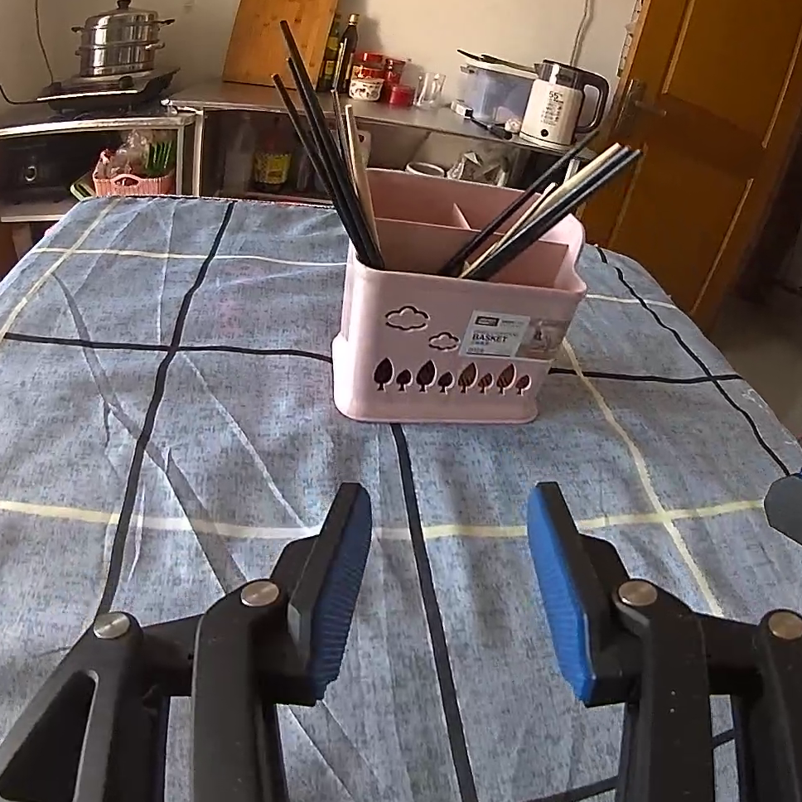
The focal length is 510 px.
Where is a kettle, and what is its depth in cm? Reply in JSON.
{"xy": [553, 123], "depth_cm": 122.7}
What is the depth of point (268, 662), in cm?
6.5
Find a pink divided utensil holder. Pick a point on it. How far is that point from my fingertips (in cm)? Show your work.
Where the fingertips would meet: pixel (452, 497), depth: about 13.1 cm
Pink divided utensil holder: pixel (424, 347), depth: about 31.4 cm
Forward = object depth - fingertip depth = 31.4 - 13.1 = 18.3 cm
Right of the fingertips: about -1.7 cm
Down from the fingertips: about -4.5 cm
Distance = sqrt(forward^2 + right^2 + down^2) = sqrt(18.3^2 + (-1.7)^2 + (-4.5)^2) = 18.9 cm
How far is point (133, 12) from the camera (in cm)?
90.9
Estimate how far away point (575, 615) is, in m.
0.075
